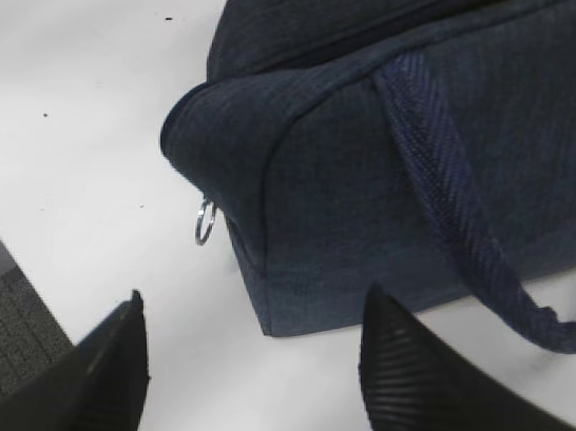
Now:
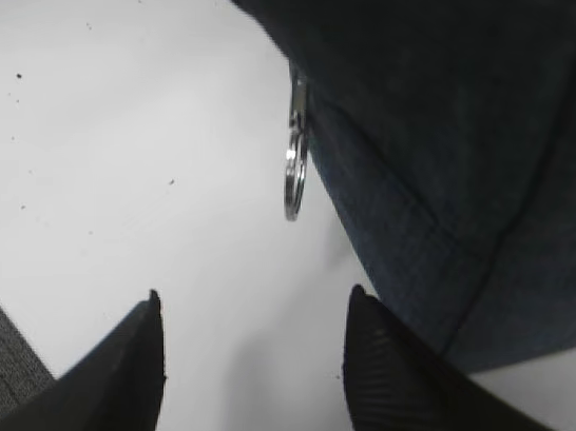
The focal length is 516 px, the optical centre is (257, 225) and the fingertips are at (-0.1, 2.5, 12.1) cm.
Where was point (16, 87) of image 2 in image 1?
[42, 122]
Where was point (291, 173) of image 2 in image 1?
[200, 222]
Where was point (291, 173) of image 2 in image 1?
[200, 222]
